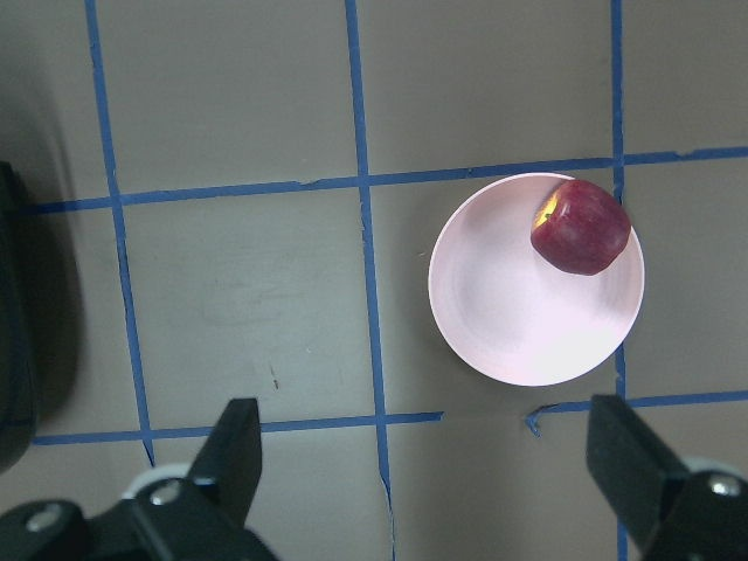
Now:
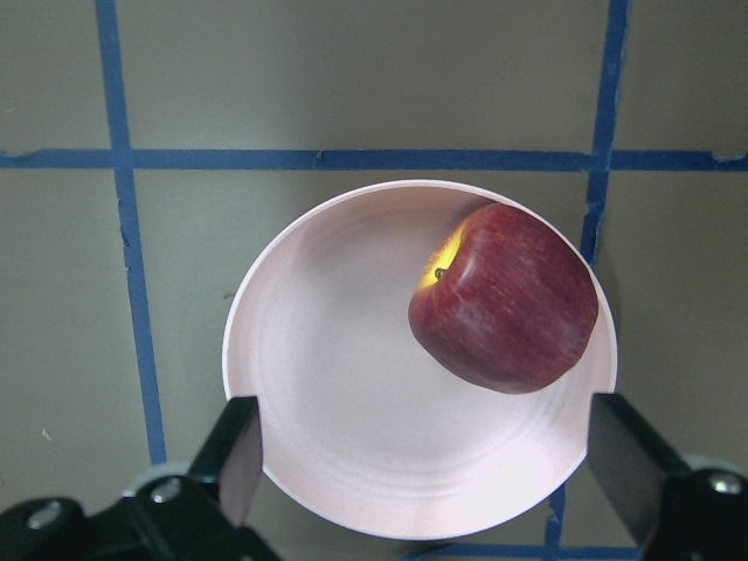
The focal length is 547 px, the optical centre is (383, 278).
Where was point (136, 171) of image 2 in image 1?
[371, 187]
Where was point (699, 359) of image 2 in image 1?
[689, 267]
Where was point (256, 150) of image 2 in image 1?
[436, 170]
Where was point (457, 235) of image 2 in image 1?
[553, 197]
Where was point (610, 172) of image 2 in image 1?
[624, 166]
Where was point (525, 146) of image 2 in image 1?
[578, 156]
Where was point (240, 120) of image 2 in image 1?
[427, 155]
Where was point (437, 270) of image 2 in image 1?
[546, 215]
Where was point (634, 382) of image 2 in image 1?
[655, 285]
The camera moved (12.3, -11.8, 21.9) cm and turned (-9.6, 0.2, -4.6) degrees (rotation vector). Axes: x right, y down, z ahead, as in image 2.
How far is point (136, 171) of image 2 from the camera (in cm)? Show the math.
Match in image 1: (371, 187)
Lens distortion: small
Without the rotation = (371, 187) rotated by (9.6, -0.2, 4.6) degrees = (380, 88)
Parallax in x = 380 - 136 = 244 px
Pixels from centre = 380 - 383 = -3 px
Depth = (focal length · move right - pixels from centre · move ahead) / parallax = (547 · 12.3 - (-3) · 21.9) / 244 = (6728.1 - (-65.7)) / 244 = 6793.8 / 244 = 27.8 cm
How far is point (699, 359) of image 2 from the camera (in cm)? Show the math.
Match in image 1: (689, 267)
Lens distortion: small
Without the rotation = (689, 267) rotated by (9.6, -0.2, 4.6) degrees = (694, 199)
Parallax in y = 199 - 359 = -160 px
Pixels from centre = 199 - 278 = -79 px
Depth = (focal length · move down - pixels from centre · move ahead) / parallax = (547 · (-11.8) - (-79) · 21.9) / (-160) = (-6454.6 - (-1730.1)) / (-160) = -4724.5 / (-160) = 29.5 cm
